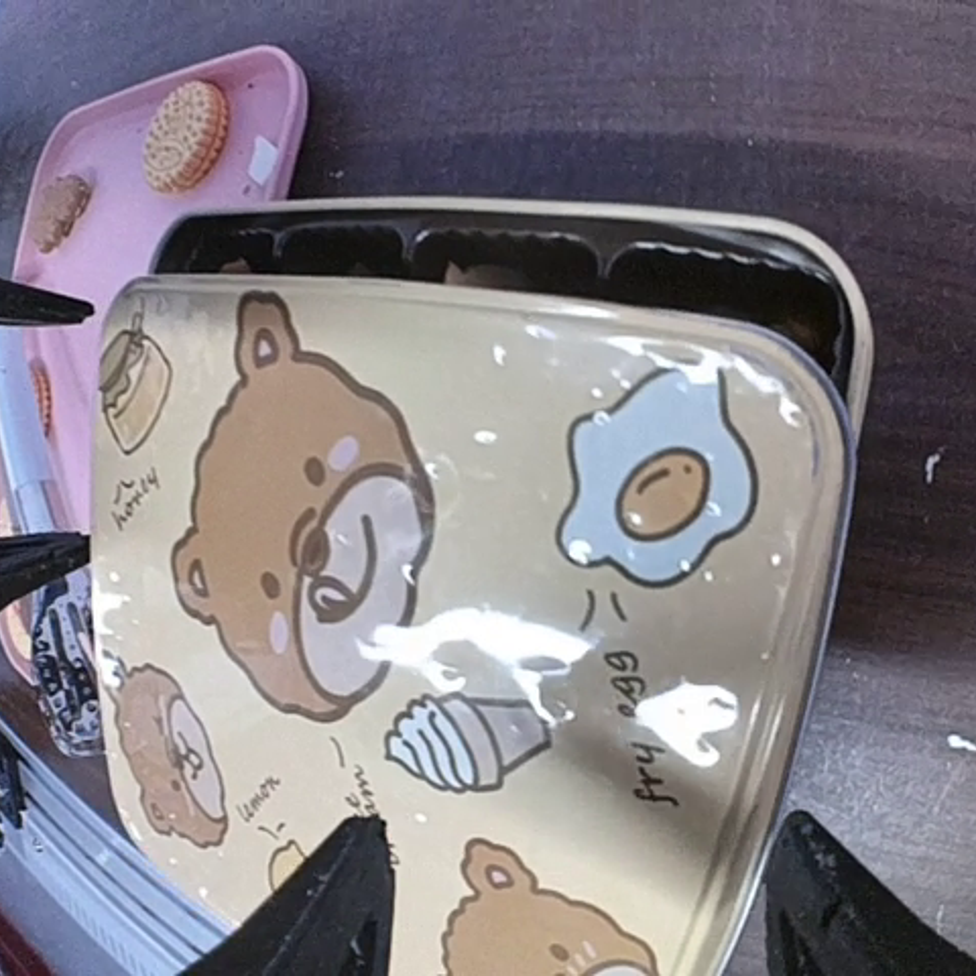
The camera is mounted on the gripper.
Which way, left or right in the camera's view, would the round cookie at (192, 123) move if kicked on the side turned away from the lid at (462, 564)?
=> Right.
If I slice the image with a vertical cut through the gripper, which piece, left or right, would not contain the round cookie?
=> Right.
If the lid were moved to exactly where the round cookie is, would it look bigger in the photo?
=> No.
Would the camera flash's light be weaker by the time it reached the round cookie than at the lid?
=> Yes.
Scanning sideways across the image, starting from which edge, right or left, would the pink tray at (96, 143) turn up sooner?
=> Left.
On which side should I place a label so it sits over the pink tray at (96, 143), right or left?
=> Left.
